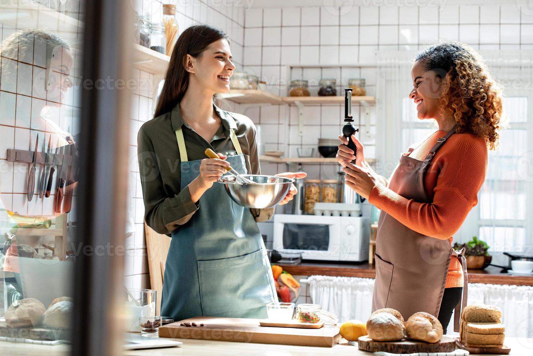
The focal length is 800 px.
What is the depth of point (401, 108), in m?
5.303
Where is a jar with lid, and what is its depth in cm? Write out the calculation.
Pixel: (170, 27)
Opposite edges: (169, 4), (170, 54)
Size in the image = √((170 − 169)² + (54 − 4)²) = 50 px
Actual size ≈ 24.2 cm
Distance from the camera = focal length × actual size ÷ size in the image = 800 × 24.2 ÷ 50 = 387.2 cm
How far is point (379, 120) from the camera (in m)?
5.334
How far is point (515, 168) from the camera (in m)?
5.104
